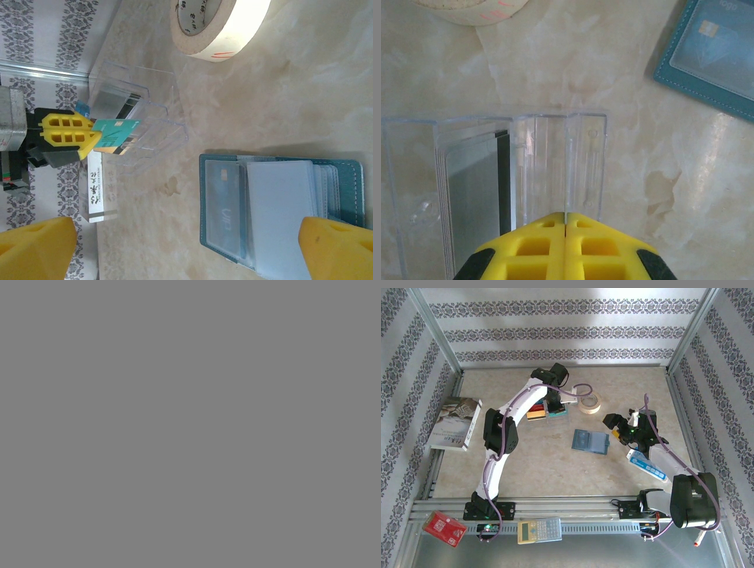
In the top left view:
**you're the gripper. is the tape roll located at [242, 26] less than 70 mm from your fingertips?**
No.

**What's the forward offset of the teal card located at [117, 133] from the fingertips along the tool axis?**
Roughly 0.202 m.

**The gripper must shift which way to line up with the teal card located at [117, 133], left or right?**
Left.

